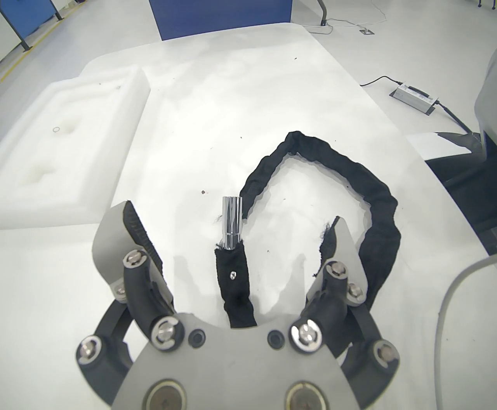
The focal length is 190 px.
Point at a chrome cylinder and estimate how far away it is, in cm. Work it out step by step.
Location: (231, 204)
Edge pixels: (230, 249), (232, 196)
Size in pixels = √((232 - 230)² + (249 - 196)²) = 53 px
True size ≈ 4.8 cm
Depth = focal length × true size / size in pixels = 190 × 4.8 / 53 = 17.2 cm
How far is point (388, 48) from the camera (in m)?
1.56
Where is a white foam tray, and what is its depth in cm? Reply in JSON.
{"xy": [63, 157], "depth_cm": 23.9}
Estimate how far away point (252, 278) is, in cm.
17.8
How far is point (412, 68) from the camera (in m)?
1.40
